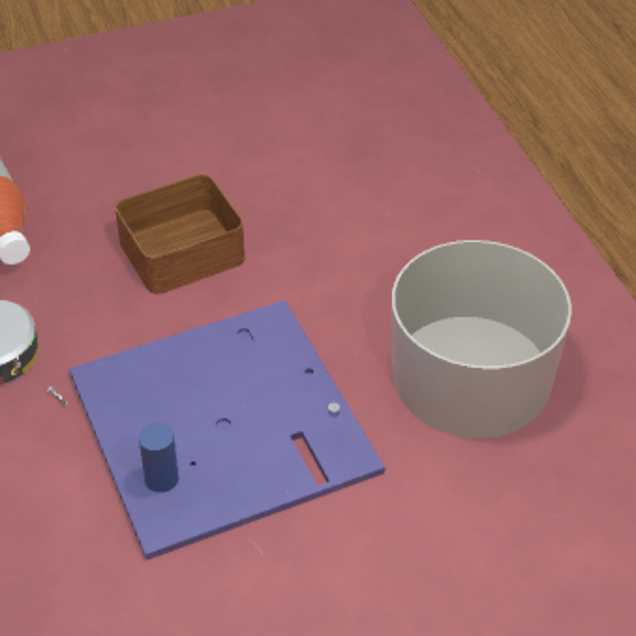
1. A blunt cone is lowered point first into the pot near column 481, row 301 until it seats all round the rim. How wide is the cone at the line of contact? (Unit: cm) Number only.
14.9
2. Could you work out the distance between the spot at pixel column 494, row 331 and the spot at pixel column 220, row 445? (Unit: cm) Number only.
28.6
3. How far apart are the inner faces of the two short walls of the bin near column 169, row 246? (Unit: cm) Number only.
10.2
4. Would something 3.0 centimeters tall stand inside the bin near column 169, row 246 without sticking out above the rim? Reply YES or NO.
YES.
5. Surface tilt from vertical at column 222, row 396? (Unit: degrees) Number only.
90
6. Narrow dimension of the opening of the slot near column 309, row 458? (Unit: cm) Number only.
1.2
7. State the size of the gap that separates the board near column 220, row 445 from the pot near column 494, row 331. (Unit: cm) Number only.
4.9
